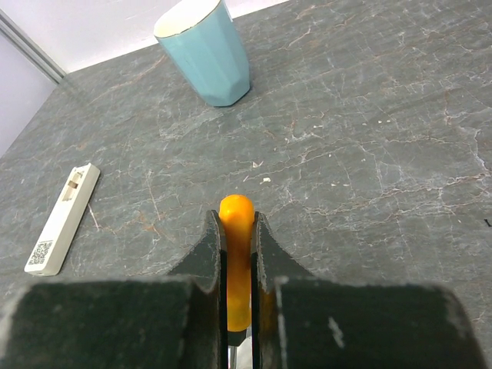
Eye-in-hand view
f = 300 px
How much length does the white remote seen at <47, 257> have, in mm?
Answer:
Approx. 149 mm.
Calculate the distance from the blue cup seen at <197, 34> to the white remote seen at <47, 257>. Answer in mm.
Answer:
Approx. 288 mm.
Quick one: depth of the white remote seen at <47, 257>, in mm?
Answer:
Approx. 329 mm.
